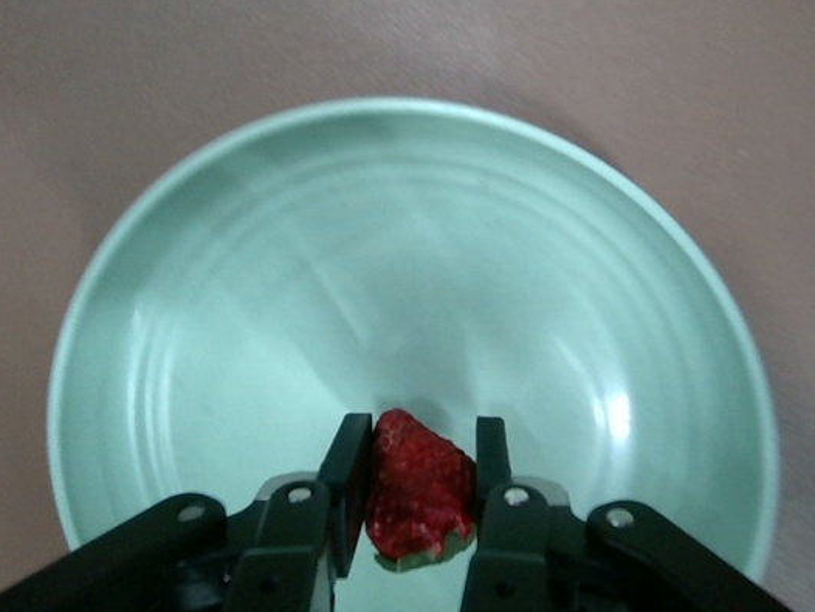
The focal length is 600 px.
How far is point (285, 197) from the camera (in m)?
0.172
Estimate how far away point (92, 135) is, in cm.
18.6
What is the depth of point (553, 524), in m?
0.115
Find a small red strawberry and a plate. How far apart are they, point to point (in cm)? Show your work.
Small red strawberry: at (417, 501), depth ≈ 13.5 cm
Plate: at (146, 271), depth ≈ 17.2 cm
Gap across the image ≈ 9.5 cm
Depth gap = 17.2 − 13.5 = 3.7 cm
Distance = √(gap across the image² + depth gap²) = √(9.5² + 3.7²) = 10.2 cm
